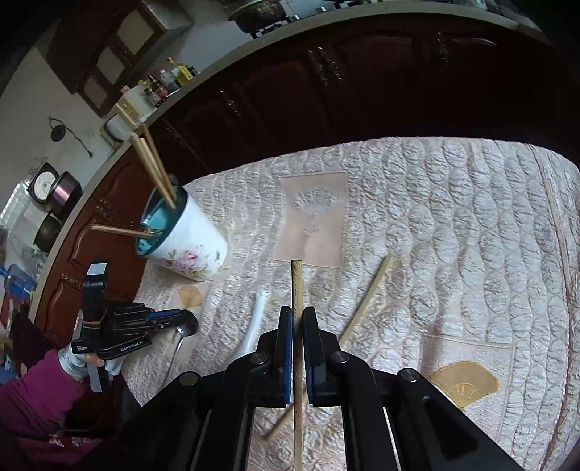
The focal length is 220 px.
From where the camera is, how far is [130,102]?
0.90m

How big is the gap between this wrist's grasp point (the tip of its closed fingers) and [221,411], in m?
0.08

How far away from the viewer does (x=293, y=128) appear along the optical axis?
0.83 meters

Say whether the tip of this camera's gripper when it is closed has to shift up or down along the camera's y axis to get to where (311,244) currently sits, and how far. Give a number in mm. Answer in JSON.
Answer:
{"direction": "up", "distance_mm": 53}

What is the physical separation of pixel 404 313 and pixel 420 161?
0.18 metres

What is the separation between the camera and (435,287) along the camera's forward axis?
19.0 centimetres

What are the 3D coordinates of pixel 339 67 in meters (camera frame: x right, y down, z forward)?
(0.162, -0.645, 0.543)

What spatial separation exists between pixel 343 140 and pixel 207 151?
0.69 m

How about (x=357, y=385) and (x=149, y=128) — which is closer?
(x=357, y=385)

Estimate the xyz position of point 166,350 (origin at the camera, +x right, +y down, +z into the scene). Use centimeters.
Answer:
(-20.5, 15.2, 30.2)

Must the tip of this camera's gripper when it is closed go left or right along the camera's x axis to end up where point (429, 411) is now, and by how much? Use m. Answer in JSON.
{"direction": "right", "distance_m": 0.044}

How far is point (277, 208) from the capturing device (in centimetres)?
33.7

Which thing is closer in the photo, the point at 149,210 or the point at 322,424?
the point at 322,424

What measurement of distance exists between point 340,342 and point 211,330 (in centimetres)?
18.1

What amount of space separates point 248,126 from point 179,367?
0.95 m

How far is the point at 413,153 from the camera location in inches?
8.99

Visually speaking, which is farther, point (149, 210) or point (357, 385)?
point (149, 210)

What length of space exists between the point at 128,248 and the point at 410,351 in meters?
1.43

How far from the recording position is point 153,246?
25.6cm

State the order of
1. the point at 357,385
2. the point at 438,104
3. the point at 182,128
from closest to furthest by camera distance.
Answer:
1. the point at 357,385
2. the point at 438,104
3. the point at 182,128

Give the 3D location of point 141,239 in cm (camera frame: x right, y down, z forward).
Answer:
(-24.2, -2.9, 30.1)

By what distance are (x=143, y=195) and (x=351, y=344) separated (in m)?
1.45

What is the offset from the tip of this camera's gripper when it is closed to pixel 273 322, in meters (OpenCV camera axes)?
(-0.023, 0.039, 0.124)

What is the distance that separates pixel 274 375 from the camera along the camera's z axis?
7.4 cm

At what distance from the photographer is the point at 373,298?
0.22 metres

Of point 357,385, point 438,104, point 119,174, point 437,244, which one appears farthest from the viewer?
point 119,174

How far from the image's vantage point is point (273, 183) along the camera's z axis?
13.23 inches
